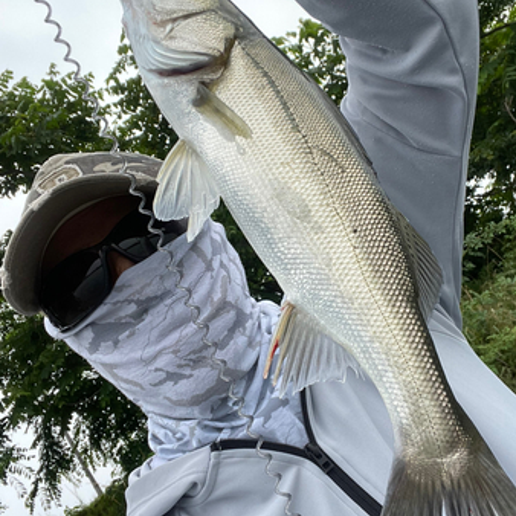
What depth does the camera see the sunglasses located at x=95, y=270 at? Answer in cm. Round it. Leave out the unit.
70
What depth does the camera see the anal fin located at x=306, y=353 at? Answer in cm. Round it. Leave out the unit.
46
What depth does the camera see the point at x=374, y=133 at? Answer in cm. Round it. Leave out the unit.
68
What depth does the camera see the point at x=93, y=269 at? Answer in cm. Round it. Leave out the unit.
70
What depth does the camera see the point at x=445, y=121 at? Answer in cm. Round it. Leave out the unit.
64
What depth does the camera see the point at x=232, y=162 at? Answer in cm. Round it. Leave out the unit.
44
